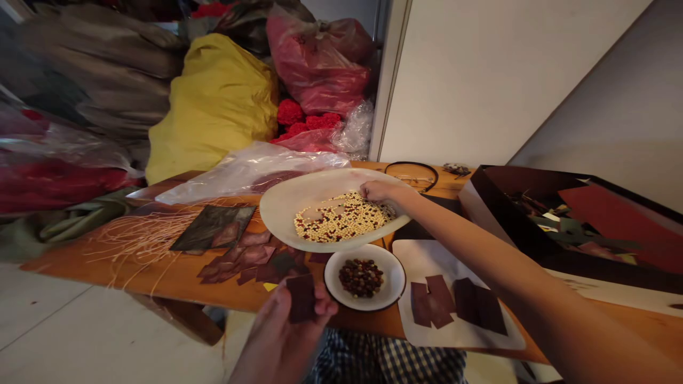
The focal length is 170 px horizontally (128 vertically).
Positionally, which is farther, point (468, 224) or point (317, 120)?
point (317, 120)

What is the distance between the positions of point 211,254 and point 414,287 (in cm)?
35.2

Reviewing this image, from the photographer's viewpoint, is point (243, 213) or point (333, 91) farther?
point (333, 91)

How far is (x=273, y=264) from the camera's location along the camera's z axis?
0.934ft

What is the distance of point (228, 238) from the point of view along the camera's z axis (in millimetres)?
336

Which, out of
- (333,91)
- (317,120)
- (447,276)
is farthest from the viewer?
(317,120)

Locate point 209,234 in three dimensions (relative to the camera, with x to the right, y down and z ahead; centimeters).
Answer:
(-28.3, 11.0, 34.9)

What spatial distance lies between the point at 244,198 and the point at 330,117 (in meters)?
0.595

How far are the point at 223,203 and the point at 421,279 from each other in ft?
1.627

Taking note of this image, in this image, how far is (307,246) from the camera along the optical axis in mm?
237

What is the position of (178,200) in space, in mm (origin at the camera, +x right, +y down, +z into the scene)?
(-451, 24, 452)

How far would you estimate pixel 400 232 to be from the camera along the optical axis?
383 millimetres

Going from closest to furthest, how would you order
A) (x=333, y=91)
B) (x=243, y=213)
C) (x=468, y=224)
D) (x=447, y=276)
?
1. (x=468, y=224)
2. (x=447, y=276)
3. (x=243, y=213)
4. (x=333, y=91)

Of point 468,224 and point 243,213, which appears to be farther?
point 243,213

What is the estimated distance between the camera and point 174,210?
42.2cm

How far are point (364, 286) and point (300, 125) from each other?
845 millimetres

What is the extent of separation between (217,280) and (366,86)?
0.926 meters

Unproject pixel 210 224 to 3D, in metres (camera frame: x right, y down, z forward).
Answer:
(-0.301, 0.089, 0.373)

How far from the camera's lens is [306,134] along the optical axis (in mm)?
770

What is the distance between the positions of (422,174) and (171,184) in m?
0.815

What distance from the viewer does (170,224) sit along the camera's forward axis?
376 mm

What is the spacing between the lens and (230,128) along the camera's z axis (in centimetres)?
71.1

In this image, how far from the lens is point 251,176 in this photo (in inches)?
22.00
